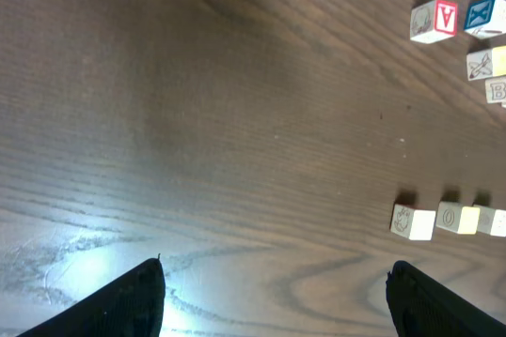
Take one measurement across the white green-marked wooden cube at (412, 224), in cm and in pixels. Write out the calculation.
Physical size ≈ 2.9 cm
Edges: (410, 238), (415, 210)
Size in the image = √((415 - 410)² + (238 - 210)²) = 28 px
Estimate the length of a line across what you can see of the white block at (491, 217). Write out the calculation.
Physical size ≈ 3.0 cm
Edges: (488, 233), (493, 208)
Size in the image = √((493 - 488)² + (233 - 208)²) = 25 px
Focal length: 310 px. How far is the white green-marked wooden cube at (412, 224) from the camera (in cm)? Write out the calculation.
Distance from the camera = focal length × physical size / size in the image = 310 × 2.9 / 28 = 32.1 cm
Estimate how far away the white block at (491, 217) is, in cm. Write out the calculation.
Distance from the camera = focal length × physical size / size in the image = 310 × 3.0 / 25 = 37.2 cm
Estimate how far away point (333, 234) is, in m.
0.30
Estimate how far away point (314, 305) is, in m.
0.30
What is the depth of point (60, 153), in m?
0.21
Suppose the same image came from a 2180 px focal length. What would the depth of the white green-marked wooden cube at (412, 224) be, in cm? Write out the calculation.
Distance from the camera = focal length × physical size / size in the image = 2180 × 2.9 / 28 = 225.8 cm
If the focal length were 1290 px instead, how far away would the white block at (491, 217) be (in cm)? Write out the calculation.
Distance from the camera = focal length × physical size / size in the image = 1290 × 3.0 / 25 = 154.8 cm
